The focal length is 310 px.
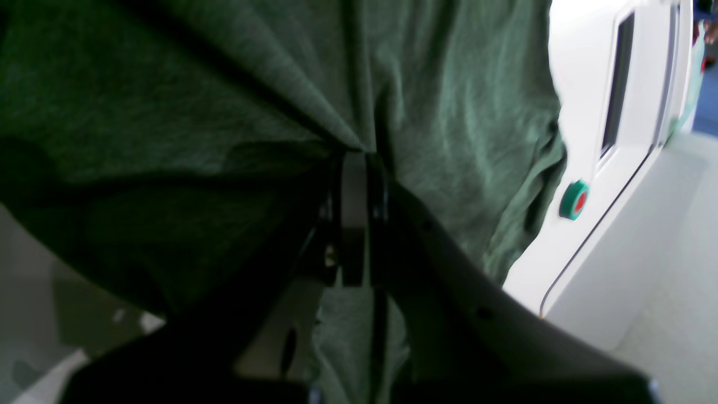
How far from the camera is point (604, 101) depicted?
0.410 metres

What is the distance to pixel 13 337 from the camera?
0.095 meters

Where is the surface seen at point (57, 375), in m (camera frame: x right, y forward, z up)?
(-0.107, 0.106, -0.061)

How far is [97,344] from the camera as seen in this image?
0.104 meters

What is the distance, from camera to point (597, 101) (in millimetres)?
390

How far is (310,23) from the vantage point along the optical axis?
11.8 cm

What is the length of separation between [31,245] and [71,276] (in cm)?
1.4

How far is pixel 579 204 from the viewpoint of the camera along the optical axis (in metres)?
0.453

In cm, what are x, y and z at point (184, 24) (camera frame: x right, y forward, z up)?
(-5.2, 9.0, 5.2)

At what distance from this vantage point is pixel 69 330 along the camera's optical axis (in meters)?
0.103

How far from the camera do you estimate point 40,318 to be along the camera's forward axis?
9.8 centimetres

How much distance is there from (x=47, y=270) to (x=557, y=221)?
51.6cm

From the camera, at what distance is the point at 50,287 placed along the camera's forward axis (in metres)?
0.096

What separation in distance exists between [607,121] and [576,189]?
0.112 metres

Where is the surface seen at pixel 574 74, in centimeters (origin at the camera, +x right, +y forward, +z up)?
(22.2, 31.6, 13.3)
